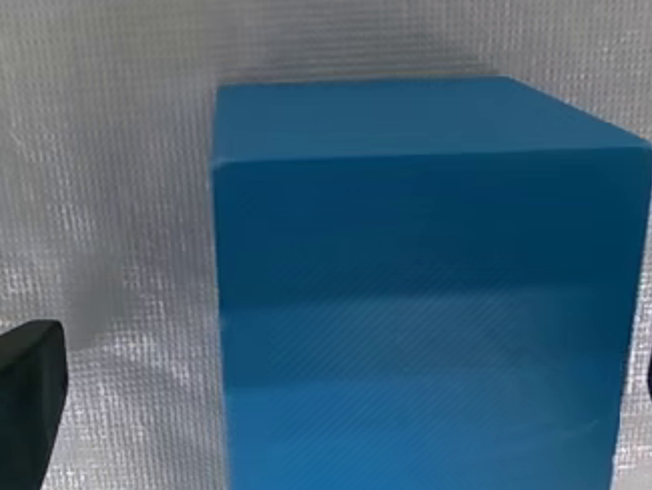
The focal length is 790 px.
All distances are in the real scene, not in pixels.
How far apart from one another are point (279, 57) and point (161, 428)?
0.060 metres

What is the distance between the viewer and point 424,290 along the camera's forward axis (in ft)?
0.259

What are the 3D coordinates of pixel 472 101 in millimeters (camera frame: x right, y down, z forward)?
(17, -17, 94)

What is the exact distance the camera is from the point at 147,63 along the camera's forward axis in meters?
0.102

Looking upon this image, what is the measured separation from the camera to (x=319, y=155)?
0.241ft

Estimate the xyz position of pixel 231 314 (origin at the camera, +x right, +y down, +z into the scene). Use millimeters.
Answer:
(-9, 7, 78)

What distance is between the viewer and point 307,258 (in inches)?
3.02

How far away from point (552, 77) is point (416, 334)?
48mm

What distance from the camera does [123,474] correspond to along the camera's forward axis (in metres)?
0.125

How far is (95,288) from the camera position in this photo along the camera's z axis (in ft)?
0.369

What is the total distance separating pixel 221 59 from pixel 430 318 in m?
0.046

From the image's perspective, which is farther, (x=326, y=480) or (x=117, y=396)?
(x=117, y=396)

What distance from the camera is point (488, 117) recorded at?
8.8 centimetres

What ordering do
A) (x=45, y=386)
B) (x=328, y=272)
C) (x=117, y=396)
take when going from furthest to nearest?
(x=117, y=396), (x=45, y=386), (x=328, y=272)

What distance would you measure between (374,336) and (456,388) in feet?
0.036

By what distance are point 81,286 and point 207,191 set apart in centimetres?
2.3

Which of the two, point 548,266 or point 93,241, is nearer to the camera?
point 548,266

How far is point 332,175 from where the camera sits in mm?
74

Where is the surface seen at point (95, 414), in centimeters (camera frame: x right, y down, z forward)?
(-3.6, 2.6, 12.0)

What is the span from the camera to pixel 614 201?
78mm

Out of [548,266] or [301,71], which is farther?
[301,71]

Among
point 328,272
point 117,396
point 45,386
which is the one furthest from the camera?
point 117,396
